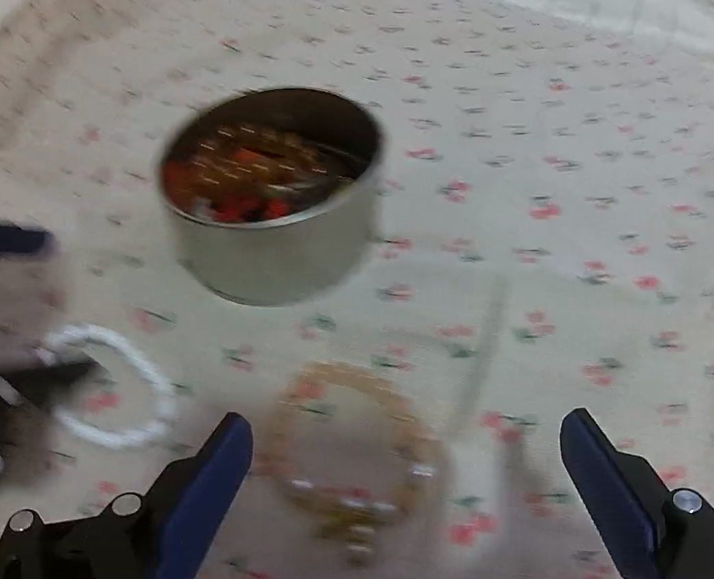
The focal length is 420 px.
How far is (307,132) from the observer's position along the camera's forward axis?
20.1 cm

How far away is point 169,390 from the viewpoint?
0.498 ft

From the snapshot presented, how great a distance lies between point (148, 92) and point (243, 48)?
0.09m

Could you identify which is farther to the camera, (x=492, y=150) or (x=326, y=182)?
(x=492, y=150)

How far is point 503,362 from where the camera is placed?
14.6 cm

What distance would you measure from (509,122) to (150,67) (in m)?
0.29

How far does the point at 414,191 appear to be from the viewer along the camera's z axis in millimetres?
203

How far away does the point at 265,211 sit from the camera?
158 millimetres

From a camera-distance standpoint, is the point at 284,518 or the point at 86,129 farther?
the point at 86,129

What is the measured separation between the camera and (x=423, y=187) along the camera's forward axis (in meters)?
0.20

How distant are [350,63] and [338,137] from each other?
133 millimetres

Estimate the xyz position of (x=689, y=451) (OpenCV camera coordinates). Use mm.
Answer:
(130, 64, 118)

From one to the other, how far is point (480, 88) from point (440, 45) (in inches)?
2.94

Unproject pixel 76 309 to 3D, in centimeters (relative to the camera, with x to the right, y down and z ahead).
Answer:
(-14.0, 0.8, 17.4)

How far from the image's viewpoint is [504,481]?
12.4 centimetres

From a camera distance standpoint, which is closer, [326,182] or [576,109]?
[326,182]

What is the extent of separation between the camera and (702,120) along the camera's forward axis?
245 millimetres

